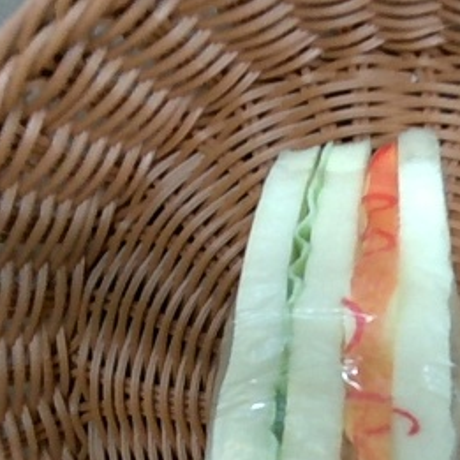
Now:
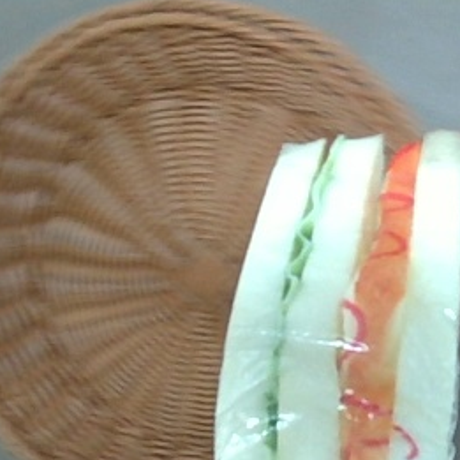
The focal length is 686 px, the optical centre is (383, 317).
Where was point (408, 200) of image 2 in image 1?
moved
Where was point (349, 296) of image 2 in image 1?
moved
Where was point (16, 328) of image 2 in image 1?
[17, 453]
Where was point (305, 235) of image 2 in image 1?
moved
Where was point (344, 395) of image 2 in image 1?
moved
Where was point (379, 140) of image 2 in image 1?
moved
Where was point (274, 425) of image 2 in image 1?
moved
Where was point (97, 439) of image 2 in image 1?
out of view
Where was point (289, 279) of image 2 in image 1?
moved
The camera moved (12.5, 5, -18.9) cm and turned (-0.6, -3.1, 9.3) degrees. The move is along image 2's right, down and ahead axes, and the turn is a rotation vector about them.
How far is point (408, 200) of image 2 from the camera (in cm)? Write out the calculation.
Match in image 1: it moved, so can't triangulate
Depth ≈ 14.2 cm
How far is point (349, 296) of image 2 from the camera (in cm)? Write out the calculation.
Match in image 1: it moved, so can't triangulate
Depth ≈ 13.2 cm
